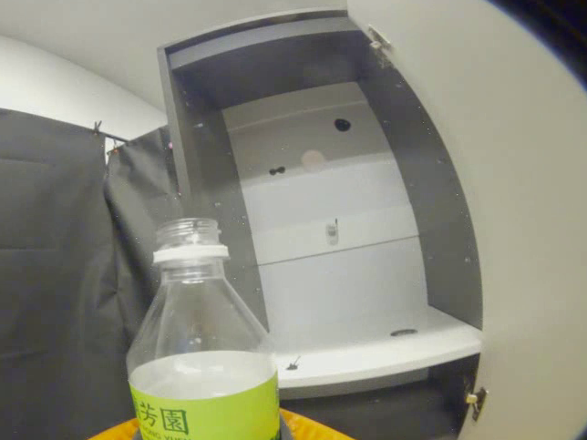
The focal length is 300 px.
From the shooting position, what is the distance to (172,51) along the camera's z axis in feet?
1.467

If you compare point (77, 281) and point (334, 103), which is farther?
point (77, 281)

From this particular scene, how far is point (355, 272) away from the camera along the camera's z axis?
2.060ft

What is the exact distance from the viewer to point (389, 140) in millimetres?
649

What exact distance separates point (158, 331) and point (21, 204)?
3.632 ft

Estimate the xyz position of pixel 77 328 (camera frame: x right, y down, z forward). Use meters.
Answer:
(-0.756, 0.433, 0.758)

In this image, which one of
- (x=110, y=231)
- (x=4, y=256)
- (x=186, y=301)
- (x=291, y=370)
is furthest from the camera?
(x=110, y=231)

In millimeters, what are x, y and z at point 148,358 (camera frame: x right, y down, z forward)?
(-49, 55, 82)

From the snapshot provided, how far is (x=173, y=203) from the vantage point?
1121mm

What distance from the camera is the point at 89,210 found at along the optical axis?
102.5 centimetres

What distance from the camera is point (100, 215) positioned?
1076 mm

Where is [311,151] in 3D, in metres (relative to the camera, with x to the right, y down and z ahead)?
(0.049, -0.181, 0.674)

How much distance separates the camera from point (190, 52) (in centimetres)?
45.4

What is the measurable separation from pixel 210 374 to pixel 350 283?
57.3 cm

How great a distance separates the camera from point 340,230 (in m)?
0.642

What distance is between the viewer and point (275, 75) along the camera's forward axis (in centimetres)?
60.3

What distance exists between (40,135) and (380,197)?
1.329 metres

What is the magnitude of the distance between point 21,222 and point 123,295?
532 mm

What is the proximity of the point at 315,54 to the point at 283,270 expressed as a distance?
1.801 feet

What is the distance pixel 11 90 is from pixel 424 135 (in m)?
2.043

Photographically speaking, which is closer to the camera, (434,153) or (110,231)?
(434,153)

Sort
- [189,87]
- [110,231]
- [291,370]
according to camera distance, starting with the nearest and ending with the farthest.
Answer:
[291,370]
[189,87]
[110,231]

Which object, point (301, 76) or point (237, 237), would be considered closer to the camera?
point (237, 237)
